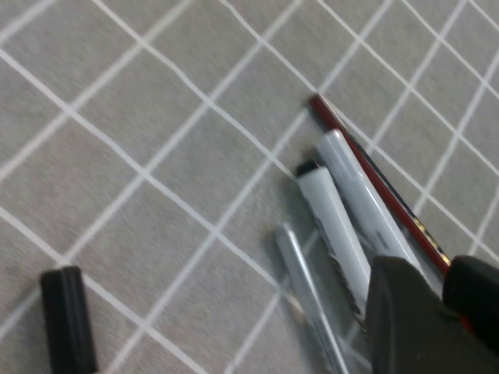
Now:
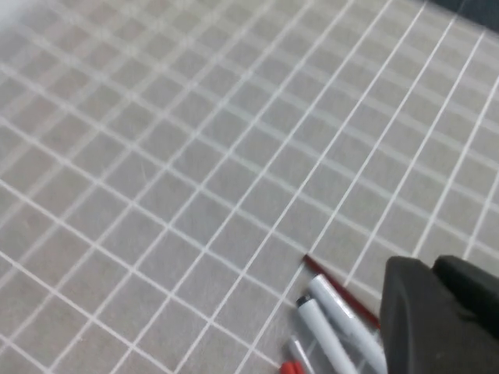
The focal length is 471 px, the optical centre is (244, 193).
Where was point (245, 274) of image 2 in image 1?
[213, 104]
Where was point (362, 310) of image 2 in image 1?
[389, 197]
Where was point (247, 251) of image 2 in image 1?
[220, 65]
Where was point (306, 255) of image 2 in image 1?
[316, 94]
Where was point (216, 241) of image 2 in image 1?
[166, 33]
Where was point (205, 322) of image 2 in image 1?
[134, 172]
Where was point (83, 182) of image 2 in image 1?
out of view
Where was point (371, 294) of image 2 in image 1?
[402, 174]
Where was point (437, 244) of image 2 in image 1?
[486, 118]
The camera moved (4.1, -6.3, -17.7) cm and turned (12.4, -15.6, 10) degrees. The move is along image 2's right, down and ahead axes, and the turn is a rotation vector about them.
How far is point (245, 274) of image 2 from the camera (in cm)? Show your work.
In image 1: (213, 104)
Lens distortion: small
Corrected for the turn = (213, 104) rotated by (-12.4, 15.6, -10) degrees = (336, 202)
Parallax in x = 336 - 245 = 91 px
Pixels from centre = 336 - 244 = 92 px
Depth = (focal length * move right - pixels from centre * move ahead) / parallax = (471 * 4.1 - 92 * (-17.7)) / 91 = (1931.1 - (-1628.4)) / 91 = 3559.5 / 91 = 39.1 cm
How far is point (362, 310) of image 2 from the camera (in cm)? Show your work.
In image 1: (389, 197)
Lens distortion: small
Corrected for the turn = (389, 197) rotated by (-12.4, 15.6, -10) degrees = (559, 266)
Parallax in x = 559 - 362 = 197 px
Pixels from centre = 559 - 244 = 315 px
Depth = (focal length * move right - pixels from centre * move ahead) / parallax = (471 * 4.1 - 315 * (-17.7)) / 197 = (1931.1 - (-5575.5)) / 197 = 7506.6 / 197 = 38.1 cm
